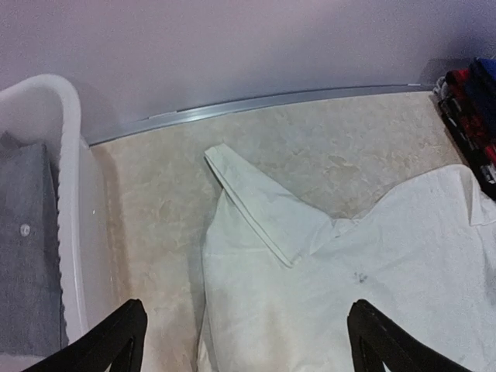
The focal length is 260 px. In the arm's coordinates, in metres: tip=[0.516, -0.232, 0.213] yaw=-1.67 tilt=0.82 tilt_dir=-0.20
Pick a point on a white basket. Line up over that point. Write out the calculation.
White basket: at (40, 108)
Spot straight below the gripper: (227, 295)
Offset right in the image ≈ -0.228 m
Offset up in the image ≈ 0.176 m
Image right, in the arm's axes = (cos(yaw), sin(yaw)) = (cos(-1.67), sin(-1.67)) = (-0.099, -0.995)
Image up, in the arm's axes = (-sin(yaw), cos(yaw)) = (0.995, -0.099)
Move = offset right · image right + offset up · image up = -0.228 · (-0.099, -0.995) + 0.176 · (0.995, -0.099) = (0.198, 0.209) m
Target = tip + move = (0.516, -0.232) + (0.198, 0.209) = (0.714, -0.023) m
Distance to move = √(0.198² + 0.209²) = 0.288 m
Lined up to begin with (within 0.02 m)? 0.288 ≥ 0.02, so no
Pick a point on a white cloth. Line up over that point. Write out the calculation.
White cloth: at (288, 267)
Spot straight below the gripper: (227, 295)
Offset right in the image ≈ 0.074 m
Offset up in the image ≈ 0.033 m
Image right, in the arm's axes = (cos(yaw), sin(yaw)) = (cos(-1.67), sin(-1.67)) = (-0.099, -0.995)
Image up, in the arm's axes = (-sin(yaw), cos(yaw)) = (0.995, -0.099)
Move = offset right · image right + offset up · image up = 0.074 · (-0.099, -0.995) + 0.033 · (0.995, -0.099) = (0.026, -0.077) m
Target = tip + move = (0.516, -0.232) + (0.026, -0.077) = (0.542, -0.309) m
Distance to move = √(0.026² + (-0.077)²) = 0.081 m
Lined up to begin with (within 0.02 m)? 0.081 ≥ 0.02, so no
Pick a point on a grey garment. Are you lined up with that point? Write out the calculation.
Grey garment: at (32, 302)
Spot straight below the gripper: (227, 295)
Offset right in the image ≈ -0.195 m
Offset up in the image ≈ -0.028 m
Image right, in the arm's axes = (cos(yaw), sin(yaw)) = (cos(-1.67), sin(-1.67)) = (-0.099, -0.995)
Image up, in the arm's axes = (-sin(yaw), cos(yaw)) = (0.995, -0.099)
Move = offset right · image right + offset up · image up = -0.195 · (-0.099, -0.995) + (-0.028) · (0.995, -0.099) = (-0.009, 0.197) m
Target = tip + move = (0.516, -0.232) + (-0.009, 0.197) = (0.507, -0.035) m
Distance to move = √((-0.009)² + 0.197²) = 0.197 m
Lined up (within 0.02 m)? 0.197 ≥ 0.02, so no
